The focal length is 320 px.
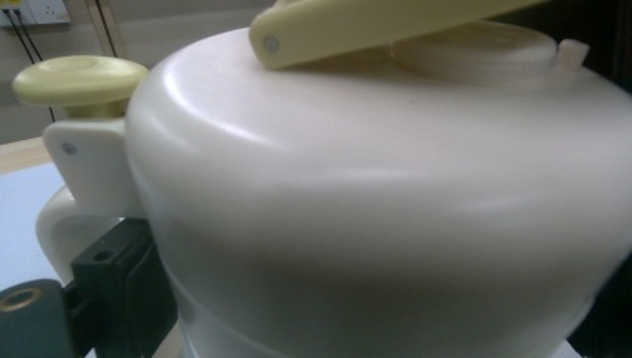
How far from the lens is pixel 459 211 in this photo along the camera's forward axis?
36mm

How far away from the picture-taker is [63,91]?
52mm

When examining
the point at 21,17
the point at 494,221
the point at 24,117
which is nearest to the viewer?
the point at 494,221

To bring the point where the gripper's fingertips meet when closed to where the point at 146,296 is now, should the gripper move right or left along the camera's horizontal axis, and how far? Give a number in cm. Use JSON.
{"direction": "left", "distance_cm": 3.9}

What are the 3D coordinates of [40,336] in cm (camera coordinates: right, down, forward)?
(-3.6, 2.1, 4.2)

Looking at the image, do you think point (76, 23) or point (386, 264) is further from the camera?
point (76, 23)

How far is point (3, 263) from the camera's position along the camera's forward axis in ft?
0.52

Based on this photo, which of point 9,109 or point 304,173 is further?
point 9,109

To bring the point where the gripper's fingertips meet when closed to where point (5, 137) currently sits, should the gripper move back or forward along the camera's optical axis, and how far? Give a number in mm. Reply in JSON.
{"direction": "forward", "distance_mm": 933}

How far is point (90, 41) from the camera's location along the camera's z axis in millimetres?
1085

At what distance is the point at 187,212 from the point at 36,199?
0.22m

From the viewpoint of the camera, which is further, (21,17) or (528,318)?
(21,17)

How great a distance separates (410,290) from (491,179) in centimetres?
1.6

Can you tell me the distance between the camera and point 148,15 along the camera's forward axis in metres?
1.17

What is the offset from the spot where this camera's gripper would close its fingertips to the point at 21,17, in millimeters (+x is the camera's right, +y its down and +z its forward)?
(-872, -482, 830)

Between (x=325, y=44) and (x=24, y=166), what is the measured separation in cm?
32.3

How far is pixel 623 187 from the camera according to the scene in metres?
0.04

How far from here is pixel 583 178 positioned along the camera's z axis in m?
0.04

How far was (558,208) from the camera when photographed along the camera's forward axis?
0.120ft

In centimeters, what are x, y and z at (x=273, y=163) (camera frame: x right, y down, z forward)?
(-0.5, -0.2, 3.9)

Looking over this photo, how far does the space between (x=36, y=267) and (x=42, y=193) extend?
0.07 meters

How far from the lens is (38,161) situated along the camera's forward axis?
0.27m

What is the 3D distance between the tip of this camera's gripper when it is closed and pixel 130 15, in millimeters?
1354

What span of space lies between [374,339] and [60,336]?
4.1 cm

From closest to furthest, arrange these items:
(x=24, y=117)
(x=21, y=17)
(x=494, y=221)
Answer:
(x=494, y=221) → (x=21, y=17) → (x=24, y=117)

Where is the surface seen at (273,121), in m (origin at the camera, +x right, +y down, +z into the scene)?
(-0.006, -0.008, 0.043)

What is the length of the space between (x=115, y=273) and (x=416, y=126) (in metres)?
0.05
